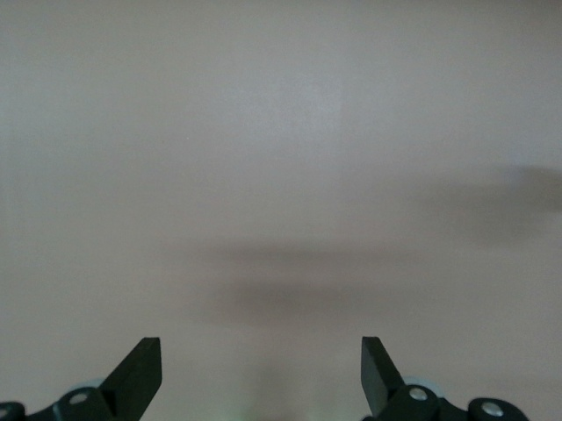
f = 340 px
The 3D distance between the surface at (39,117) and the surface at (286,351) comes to 25.1 in.
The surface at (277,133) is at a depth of 23.6 in.
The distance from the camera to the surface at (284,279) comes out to 25.0 in.
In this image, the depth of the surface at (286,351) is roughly 25.8 in.
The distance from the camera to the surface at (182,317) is 26.0 in.
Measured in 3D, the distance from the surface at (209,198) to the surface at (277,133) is 6.7 in.
